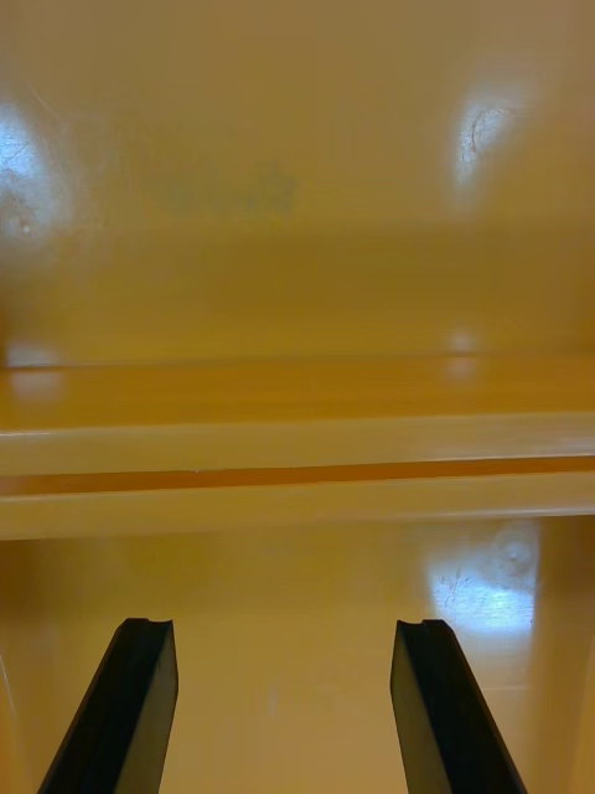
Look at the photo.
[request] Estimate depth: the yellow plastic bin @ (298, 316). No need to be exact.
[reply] 8 inches
